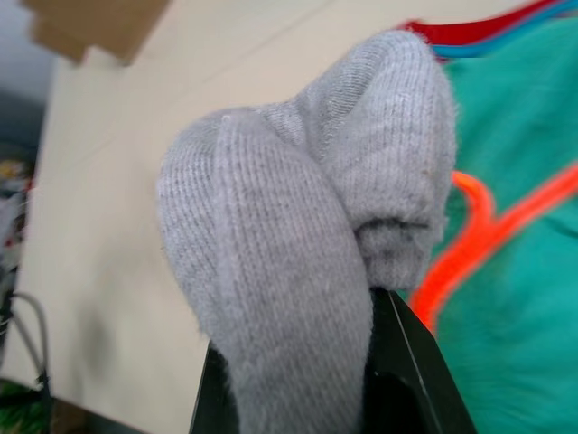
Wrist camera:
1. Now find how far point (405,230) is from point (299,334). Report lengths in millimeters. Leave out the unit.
28
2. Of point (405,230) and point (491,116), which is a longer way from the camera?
point (491,116)
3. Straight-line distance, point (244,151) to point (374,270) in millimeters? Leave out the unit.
33
